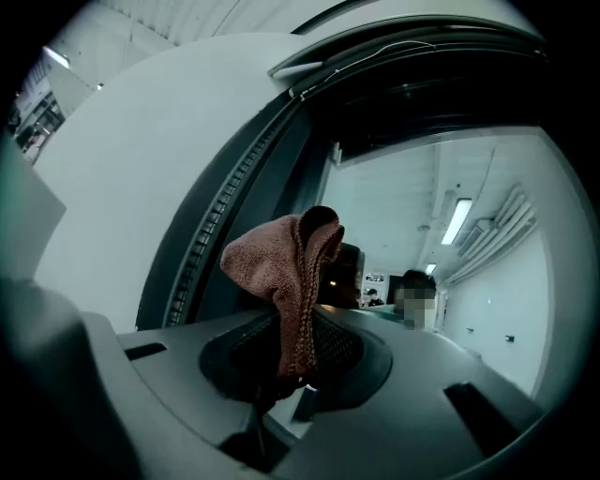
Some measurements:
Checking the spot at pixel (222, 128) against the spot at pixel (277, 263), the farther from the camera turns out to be the spot at pixel (222, 128).
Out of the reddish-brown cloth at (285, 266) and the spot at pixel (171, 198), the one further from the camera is the spot at pixel (171, 198).
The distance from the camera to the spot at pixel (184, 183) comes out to 6 in.
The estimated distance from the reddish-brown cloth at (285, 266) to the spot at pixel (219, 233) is 5 in.
